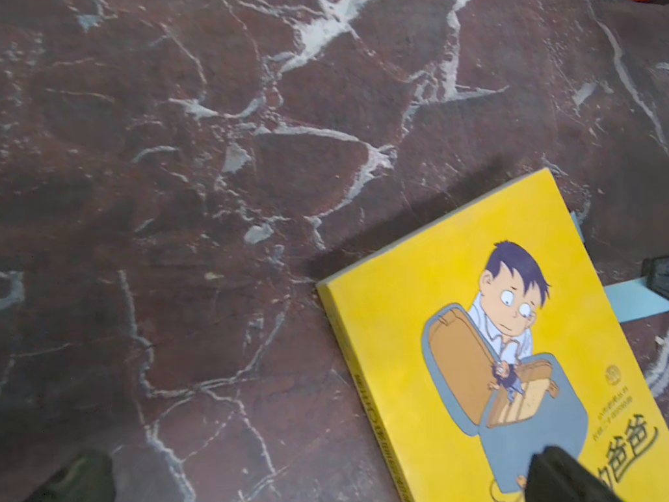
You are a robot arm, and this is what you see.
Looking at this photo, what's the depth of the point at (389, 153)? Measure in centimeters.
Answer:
22.4
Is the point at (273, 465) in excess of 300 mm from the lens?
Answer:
No.
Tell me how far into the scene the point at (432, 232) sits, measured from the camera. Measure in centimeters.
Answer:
20.8
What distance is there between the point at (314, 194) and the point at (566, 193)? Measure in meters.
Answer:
0.178
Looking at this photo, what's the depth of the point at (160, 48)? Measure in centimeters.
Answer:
17.6
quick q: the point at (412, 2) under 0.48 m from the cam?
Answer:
Yes.
